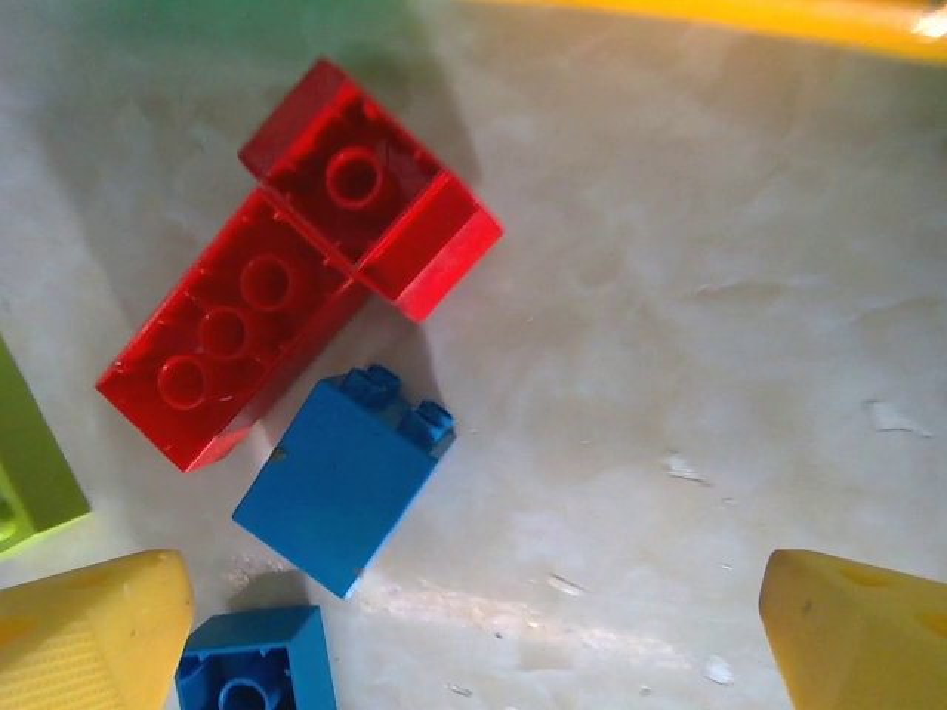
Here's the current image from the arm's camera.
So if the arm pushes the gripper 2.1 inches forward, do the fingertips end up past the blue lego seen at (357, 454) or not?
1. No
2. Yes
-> 2
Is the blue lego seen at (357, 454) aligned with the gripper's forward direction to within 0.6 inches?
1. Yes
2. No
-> 2
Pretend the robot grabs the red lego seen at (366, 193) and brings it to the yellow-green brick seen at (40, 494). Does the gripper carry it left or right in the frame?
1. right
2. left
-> 2
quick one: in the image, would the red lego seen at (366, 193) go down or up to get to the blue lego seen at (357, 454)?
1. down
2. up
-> 1
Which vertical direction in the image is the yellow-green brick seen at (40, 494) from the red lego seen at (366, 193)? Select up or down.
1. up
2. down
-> 2
